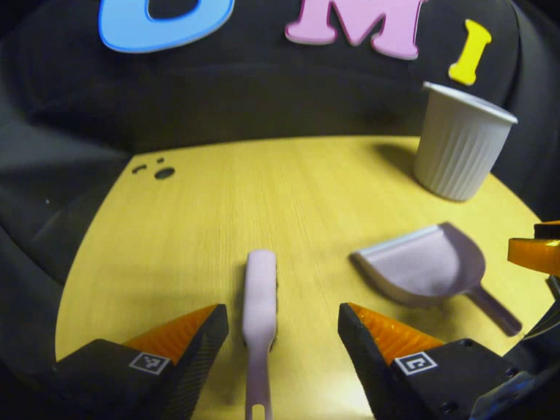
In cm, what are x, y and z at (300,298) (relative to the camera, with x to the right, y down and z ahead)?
(2.7, 13.3, 28.9)

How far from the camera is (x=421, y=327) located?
233 mm

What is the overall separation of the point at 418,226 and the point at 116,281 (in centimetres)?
53.1

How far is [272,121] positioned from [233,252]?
1.268 ft

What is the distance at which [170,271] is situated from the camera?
318mm

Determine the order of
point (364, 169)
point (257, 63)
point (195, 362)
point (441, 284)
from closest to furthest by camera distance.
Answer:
point (195, 362) → point (441, 284) → point (257, 63) → point (364, 169)

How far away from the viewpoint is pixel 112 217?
407 millimetres

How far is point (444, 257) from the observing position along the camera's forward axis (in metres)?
0.305

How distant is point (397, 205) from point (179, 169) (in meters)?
0.509

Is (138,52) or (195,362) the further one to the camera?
(138,52)

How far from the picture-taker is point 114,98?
14.56 inches

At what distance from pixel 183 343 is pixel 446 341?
32.0 cm

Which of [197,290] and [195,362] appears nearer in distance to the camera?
[195,362]

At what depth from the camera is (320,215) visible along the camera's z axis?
1.335 feet

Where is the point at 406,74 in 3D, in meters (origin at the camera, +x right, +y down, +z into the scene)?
(0.315, -0.378, 0.423)

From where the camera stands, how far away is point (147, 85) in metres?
0.372

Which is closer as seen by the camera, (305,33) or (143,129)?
(305,33)

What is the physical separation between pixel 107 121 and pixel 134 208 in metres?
0.264

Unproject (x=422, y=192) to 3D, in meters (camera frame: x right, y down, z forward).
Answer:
(0.315, -0.043, 0.450)

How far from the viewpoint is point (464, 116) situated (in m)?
0.269

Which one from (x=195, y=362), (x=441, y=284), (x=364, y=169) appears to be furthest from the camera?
(x=364, y=169)

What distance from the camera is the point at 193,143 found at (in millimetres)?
573

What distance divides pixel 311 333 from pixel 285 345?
0.037m
